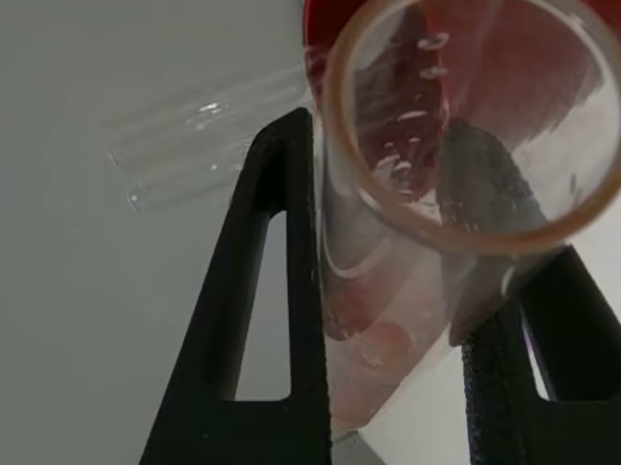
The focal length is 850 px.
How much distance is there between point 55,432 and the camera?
1.694 ft

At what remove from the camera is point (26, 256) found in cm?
45.8

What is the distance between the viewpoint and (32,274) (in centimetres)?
46.4

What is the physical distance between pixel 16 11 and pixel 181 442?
367mm

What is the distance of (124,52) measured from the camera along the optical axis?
43.5 centimetres

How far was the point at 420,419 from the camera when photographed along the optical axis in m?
0.521

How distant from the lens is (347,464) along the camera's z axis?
679mm

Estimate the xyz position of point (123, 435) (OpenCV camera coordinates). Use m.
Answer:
(-0.118, 0.128, 0.545)

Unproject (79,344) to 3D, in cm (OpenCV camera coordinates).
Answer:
(-13.5, 6.5, 49.7)

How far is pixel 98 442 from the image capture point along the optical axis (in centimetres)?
53.7

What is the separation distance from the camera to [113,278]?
490mm

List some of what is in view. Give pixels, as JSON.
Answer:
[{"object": "clear test tube", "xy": [454, 140]}]
